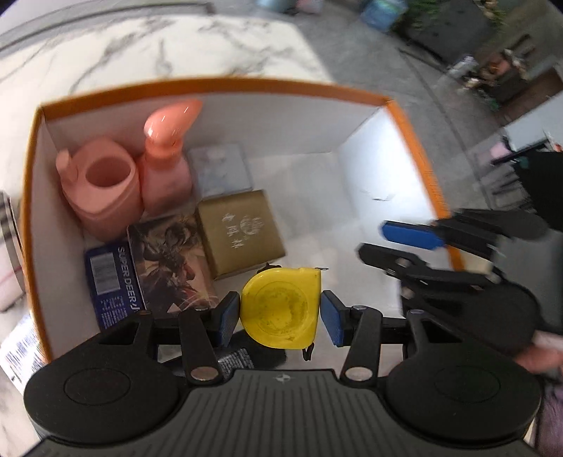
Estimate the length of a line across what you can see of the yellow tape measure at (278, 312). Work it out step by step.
Physical span ≈ 4.6 cm
Endpoints: (273, 348), (285, 267)
Span in pixels = √((285 - 273)² + (348 - 267)²) = 82 px
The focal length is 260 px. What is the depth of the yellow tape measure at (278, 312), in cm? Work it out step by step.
Distance from the camera = focal length × physical span / span in pixels = 260 × 4.6 / 82 = 14.6 cm
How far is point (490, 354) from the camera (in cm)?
5.4
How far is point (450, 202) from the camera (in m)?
1.166
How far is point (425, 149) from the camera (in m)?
1.201
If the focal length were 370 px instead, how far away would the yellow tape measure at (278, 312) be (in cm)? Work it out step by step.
Distance from the camera = focal length × physical span / span in pixels = 370 × 4.6 / 82 = 20.8 cm
